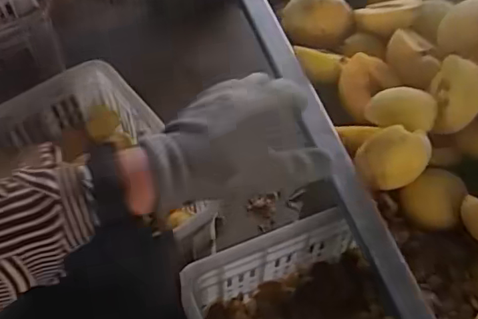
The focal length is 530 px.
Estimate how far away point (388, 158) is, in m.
0.470
